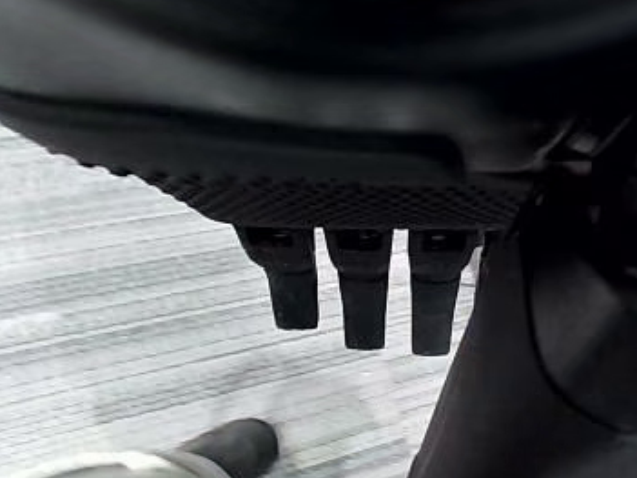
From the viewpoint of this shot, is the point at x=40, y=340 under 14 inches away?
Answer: No.
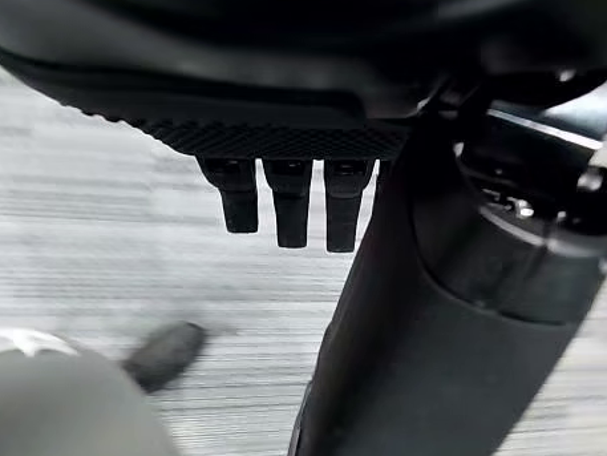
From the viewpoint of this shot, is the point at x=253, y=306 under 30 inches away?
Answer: Yes.
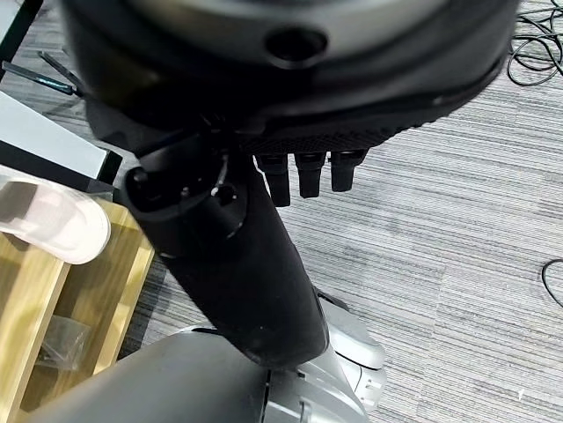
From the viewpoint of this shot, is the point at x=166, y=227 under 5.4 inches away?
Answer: Yes.
